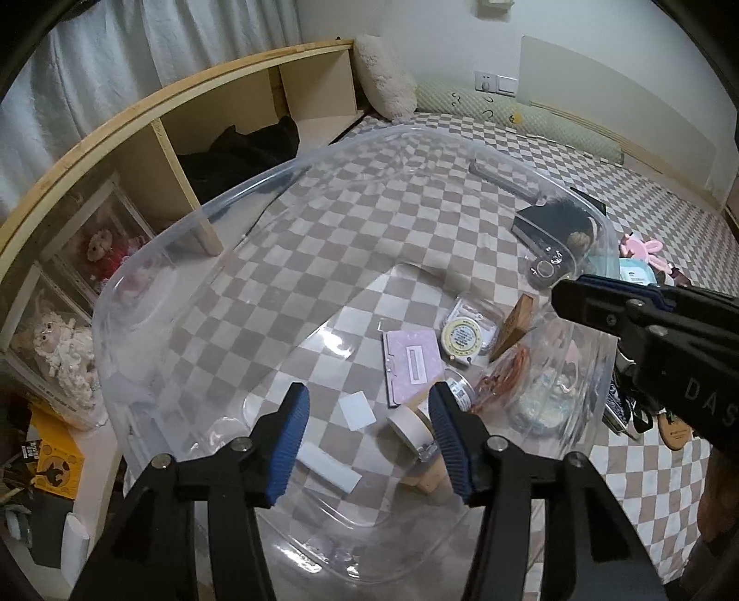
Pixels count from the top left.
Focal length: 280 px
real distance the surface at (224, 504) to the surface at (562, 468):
94 mm
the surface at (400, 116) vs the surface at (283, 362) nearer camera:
the surface at (283, 362)
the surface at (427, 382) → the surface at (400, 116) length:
838 mm
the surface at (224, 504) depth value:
51 mm
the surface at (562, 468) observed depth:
61 mm
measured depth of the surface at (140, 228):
319 mm
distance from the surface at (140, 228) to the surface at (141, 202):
41 mm
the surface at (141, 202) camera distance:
311 mm
